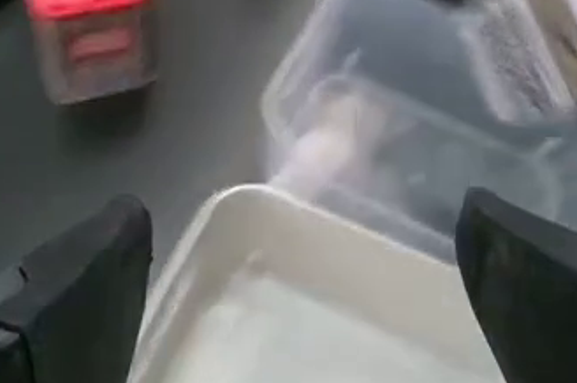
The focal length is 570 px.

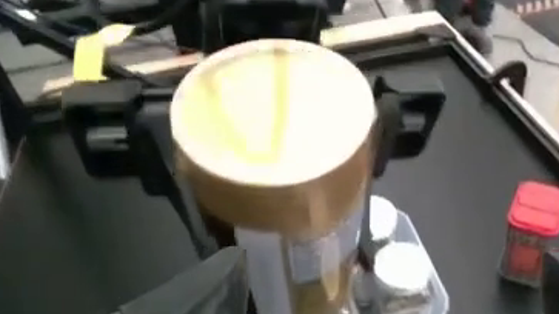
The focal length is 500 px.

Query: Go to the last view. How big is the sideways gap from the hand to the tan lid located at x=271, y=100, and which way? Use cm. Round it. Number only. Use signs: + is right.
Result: -3
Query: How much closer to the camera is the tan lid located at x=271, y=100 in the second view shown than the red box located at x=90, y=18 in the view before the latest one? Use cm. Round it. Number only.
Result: 18
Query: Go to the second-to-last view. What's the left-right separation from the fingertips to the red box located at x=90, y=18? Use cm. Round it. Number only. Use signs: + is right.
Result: -10
